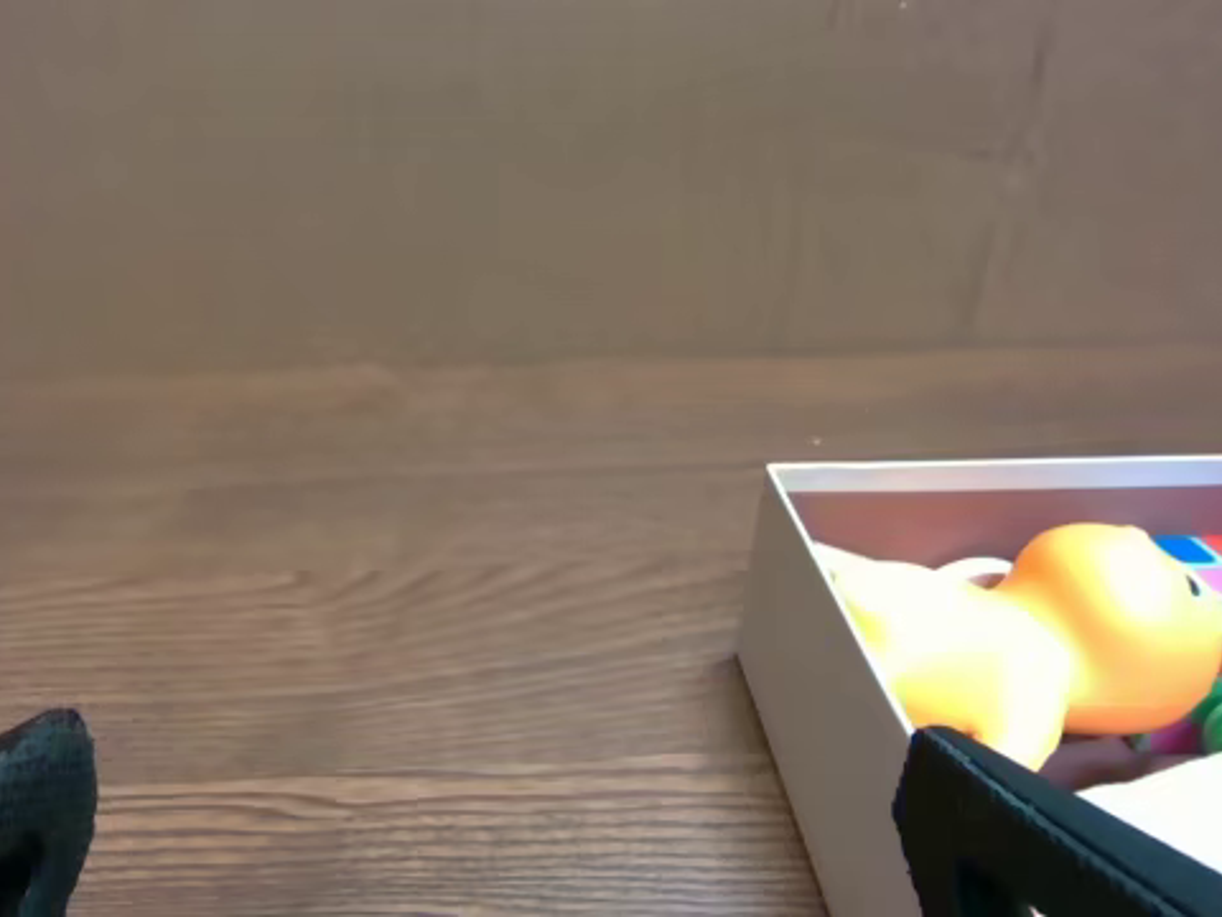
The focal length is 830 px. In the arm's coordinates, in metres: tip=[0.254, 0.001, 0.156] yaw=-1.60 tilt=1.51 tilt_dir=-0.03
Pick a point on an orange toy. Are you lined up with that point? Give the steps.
Orange toy: pixel (1098, 625)
Spot straight below the gripper: below the picture
Gap right in the picture: about 0.184 m
Gap up in the picture: about 0.128 m
Picture right, in the arm's axes = (cos(yaw), sin(yaw)) = (cos(-1.60), sin(-1.60)) = (-0.029, -1.000)
Picture up, in the arm's axes = (-sin(yaw), cos(yaw)) = (1.000, -0.029)
Move = gap right * picture right + gap up * picture up = 0.184 * (-0.029, -1.000) + 0.128 * (1.000, -0.029) = (0.123, -0.188) m
Target = tip + move = (0.254, 0.001) + (0.123, -0.188) = (0.377, -0.187) m
Distance to move = sqrt(0.123^2 + (-0.188)^2) = 0.225 m
Lined up (within 0.02 m)? 0.225 >= 0.02, so no
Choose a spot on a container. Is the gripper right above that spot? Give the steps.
Container: pixel (803, 648)
Spot straight below the gripper: below the picture
Gap right in the picture: about 0.095 m
Gap up in the picture: about 0.129 m
Picture right, in the arm's axes = (cos(yaw), sin(yaw)) = (cos(-1.60), sin(-1.60)) = (-0.029, -1.000)
Picture up, in the arm's axes = (-sin(yaw), cos(yaw)) = (1.000, -0.029)
Move = gap right * picture right + gap up * picture up = 0.095 * (-0.029, -1.000) + 0.129 * (1.000, -0.029) = (0.126, -0.099) m
Target = tip + move = (0.254, 0.001) + (0.126, -0.099) = (0.380, -0.098) m
Distance to move = sqrt(0.126^2 + (-0.099)^2) = 0.160 m
Lined up (within 0.02 m)? 0.160 >= 0.02, so no
